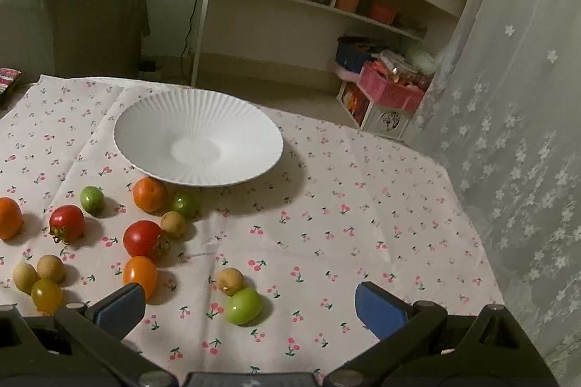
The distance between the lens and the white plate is 16.8 inches.
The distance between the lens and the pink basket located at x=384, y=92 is 44.0 inches.
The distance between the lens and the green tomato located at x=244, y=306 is 10.4 inches.
